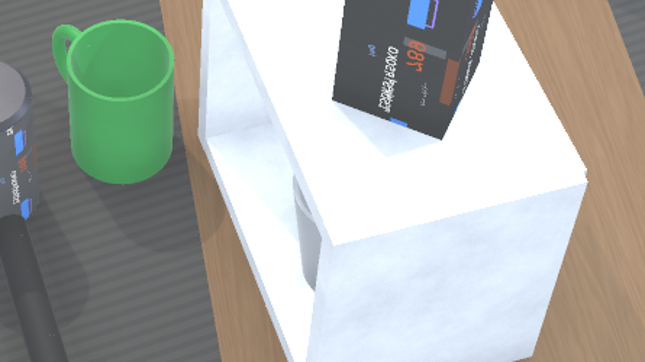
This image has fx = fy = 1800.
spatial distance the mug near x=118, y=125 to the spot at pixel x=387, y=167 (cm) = 25
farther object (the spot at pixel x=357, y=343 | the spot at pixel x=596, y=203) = spot at pixel x=596, y=203
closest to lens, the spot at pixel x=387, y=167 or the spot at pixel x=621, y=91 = spot at pixel x=387, y=167
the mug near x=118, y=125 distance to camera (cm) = 125
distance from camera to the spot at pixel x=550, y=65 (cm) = 141
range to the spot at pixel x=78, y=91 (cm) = 124
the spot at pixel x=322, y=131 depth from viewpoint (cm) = 110
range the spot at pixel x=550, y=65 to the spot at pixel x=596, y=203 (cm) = 13
